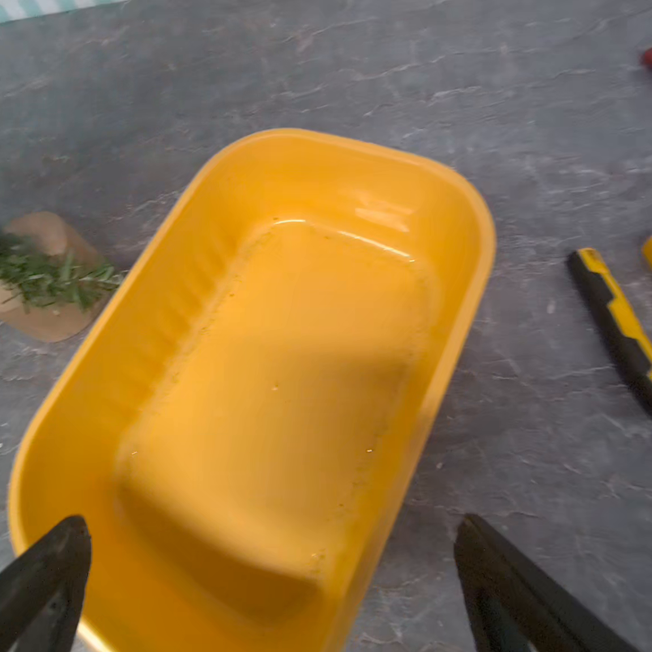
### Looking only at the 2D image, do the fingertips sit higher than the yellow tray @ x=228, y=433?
No.

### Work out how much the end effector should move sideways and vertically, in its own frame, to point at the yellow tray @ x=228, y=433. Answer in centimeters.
It's 2.9 cm to the left and 6.5 cm down in the gripper's frame.

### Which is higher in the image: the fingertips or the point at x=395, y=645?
In the image, the fingertips appear higher than the point at x=395, y=645.

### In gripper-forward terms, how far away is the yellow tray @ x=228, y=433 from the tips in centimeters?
Looks like 11.5 cm.

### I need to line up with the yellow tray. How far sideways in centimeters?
Probably 2.9 cm to the left.

